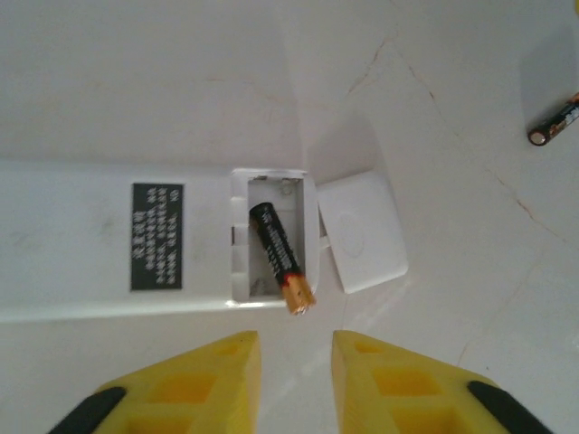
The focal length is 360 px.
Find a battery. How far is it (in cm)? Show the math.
Location: (296, 291)
Edge pixels: (258, 204), (304, 310)
Apparent span = √((304 − 258)² + (310 − 204)²) = 116 px
Real span ≈ 4.3 cm
Distance from the camera = focal length × real span / apparent span = 360 × 4.3 / 116 = 13.3 cm
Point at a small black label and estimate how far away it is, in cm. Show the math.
Location: (157, 202)
Edge pixels: (156, 289), (157, 185)
Apparent span = √((157 − 156)² + (289 − 185)²) = 104 px
Real span ≈ 3.6 cm
Distance from the camera = focal length × real span / apparent span = 360 × 3.6 / 104 = 12.5 cm
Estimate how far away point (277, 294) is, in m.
0.137
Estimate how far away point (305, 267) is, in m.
0.137
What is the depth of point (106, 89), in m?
0.140
